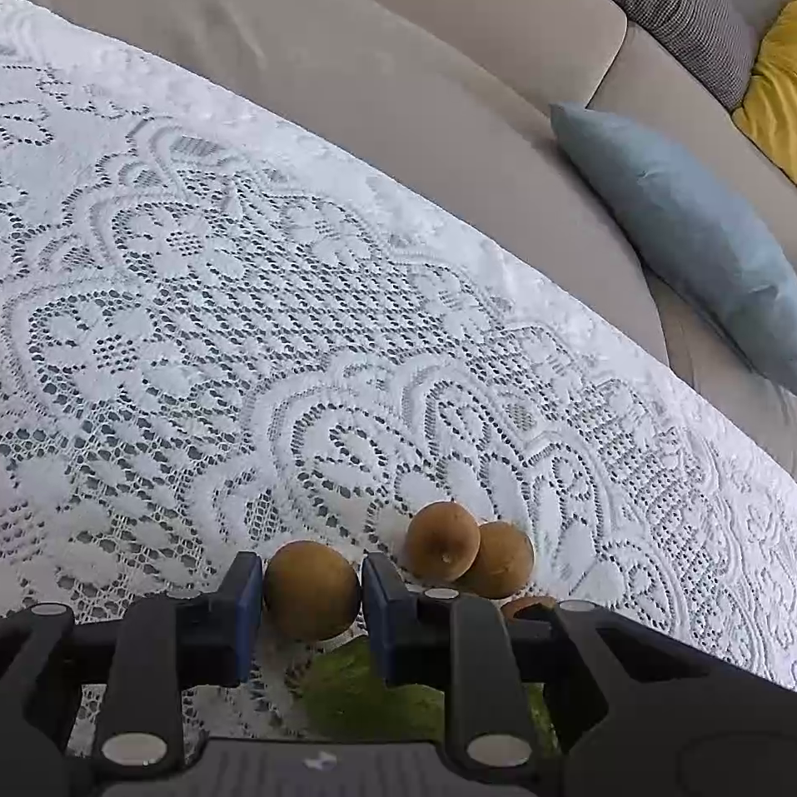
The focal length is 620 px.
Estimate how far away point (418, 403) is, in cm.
25.9
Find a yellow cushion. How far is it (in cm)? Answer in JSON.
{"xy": [794, 130], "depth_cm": 92.0}
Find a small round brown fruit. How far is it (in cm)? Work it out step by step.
Location: (313, 595)
Edge pixels: (311, 540), (311, 641)
Size in the image = 641 - 540 = 101 px
Actual size ≈ 2.5 cm
Distance = focal length · actual size / size in the image = 620 · 2.5 / 101 = 15.3 cm
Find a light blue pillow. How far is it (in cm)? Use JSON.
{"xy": [701, 239], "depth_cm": 58.2}
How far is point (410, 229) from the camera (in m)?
0.355
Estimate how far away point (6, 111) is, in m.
0.241
